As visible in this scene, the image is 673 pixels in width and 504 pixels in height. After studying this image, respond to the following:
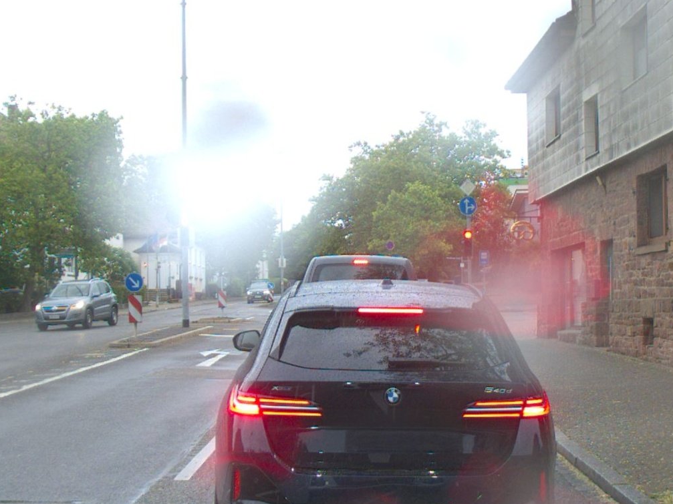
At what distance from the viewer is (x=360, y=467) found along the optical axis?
523cm

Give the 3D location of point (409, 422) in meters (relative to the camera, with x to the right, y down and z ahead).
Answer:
(0.36, 0.80, 5.26)

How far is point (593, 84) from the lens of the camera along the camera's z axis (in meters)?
20.9

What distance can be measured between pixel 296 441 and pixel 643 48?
15.4 m

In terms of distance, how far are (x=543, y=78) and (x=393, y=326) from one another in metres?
21.0

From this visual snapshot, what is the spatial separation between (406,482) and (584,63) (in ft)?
57.3

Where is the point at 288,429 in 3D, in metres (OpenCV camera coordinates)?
(-0.23, 0.83, 5.29)

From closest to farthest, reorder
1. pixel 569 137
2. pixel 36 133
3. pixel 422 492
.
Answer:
pixel 422 492 → pixel 569 137 → pixel 36 133

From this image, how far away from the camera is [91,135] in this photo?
5942cm

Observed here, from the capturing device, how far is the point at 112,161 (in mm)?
61092

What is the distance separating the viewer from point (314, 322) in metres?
5.33

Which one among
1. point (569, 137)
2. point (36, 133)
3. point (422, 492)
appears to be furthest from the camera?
point (36, 133)

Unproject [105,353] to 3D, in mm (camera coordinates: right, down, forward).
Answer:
(-4677, 1978, 22165)

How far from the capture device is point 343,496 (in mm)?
5214

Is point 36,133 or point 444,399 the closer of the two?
point 444,399

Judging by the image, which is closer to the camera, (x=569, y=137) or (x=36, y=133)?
(x=569, y=137)

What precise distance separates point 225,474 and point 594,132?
57.5 feet

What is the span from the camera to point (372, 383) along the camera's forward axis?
17.2ft

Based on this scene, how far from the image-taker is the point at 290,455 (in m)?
5.28

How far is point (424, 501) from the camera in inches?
204

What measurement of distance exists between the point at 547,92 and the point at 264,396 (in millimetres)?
21024

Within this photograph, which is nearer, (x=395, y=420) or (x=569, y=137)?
(x=395, y=420)

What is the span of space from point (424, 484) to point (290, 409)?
742 millimetres
